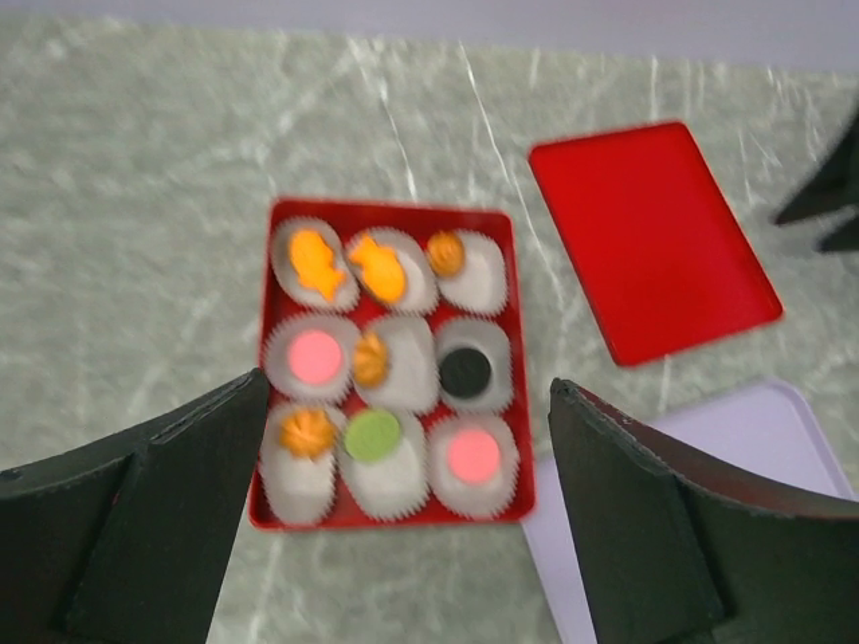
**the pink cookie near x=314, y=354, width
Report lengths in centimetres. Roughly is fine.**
About 5 centimetres.

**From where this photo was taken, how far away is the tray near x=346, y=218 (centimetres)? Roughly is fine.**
Looks like 44 centimetres.

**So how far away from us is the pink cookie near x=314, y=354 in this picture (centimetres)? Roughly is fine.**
It's 43 centimetres away.

